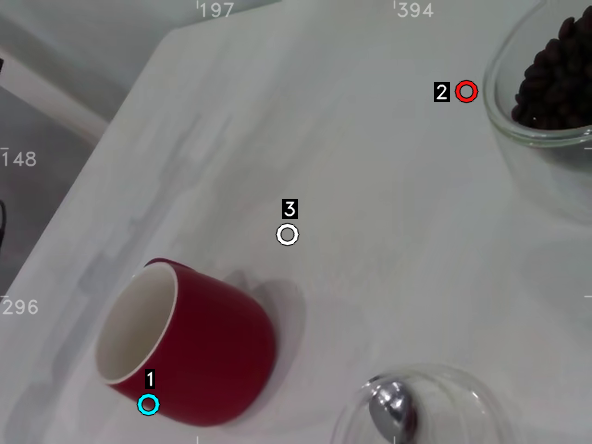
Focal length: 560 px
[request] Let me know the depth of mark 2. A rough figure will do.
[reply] Around 36 cm.
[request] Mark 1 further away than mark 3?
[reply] No.
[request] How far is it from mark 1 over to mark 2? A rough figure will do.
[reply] Around 27 cm.
